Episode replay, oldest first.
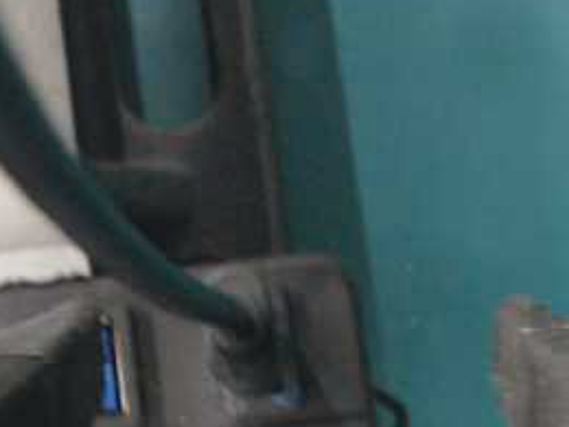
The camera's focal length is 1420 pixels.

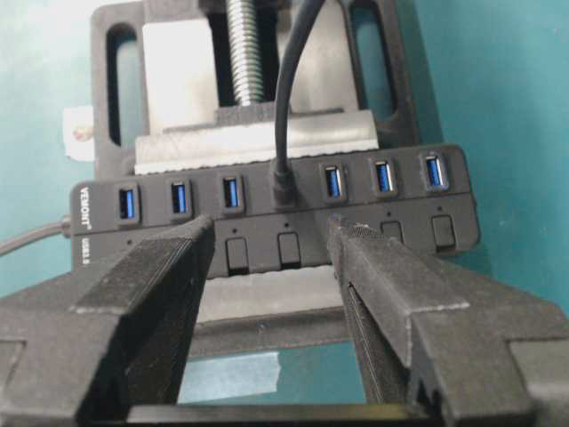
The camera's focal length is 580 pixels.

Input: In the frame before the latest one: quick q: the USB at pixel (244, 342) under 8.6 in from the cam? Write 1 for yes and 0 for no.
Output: 1
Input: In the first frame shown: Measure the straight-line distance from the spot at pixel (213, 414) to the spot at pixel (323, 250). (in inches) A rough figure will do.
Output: Approx. 3 in
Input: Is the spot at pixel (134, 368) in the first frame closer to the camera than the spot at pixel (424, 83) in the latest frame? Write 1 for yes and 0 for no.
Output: 1
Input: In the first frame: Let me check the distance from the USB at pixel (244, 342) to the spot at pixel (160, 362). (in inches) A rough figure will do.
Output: Approx. 1 in
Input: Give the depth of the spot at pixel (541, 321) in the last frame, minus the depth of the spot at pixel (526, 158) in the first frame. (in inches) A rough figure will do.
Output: -7 in
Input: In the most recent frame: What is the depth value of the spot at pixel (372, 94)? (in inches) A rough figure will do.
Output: Approx. 12 in
